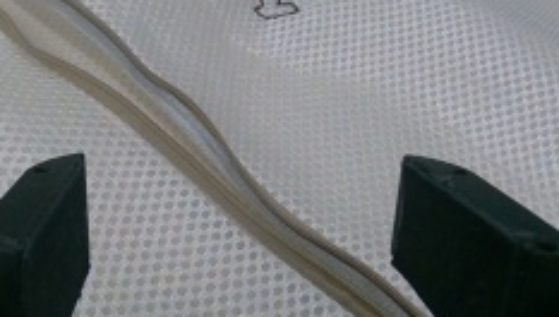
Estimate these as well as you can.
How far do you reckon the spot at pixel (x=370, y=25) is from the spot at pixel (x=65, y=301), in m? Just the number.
0.20
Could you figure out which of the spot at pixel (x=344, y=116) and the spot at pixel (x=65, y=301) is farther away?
spot at pixel (x=344, y=116)
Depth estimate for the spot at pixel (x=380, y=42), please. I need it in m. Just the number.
0.24
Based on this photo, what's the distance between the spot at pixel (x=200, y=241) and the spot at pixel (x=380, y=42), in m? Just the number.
0.13
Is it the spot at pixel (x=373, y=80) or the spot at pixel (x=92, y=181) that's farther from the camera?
spot at pixel (x=373, y=80)
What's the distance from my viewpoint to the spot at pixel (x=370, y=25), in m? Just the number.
0.24
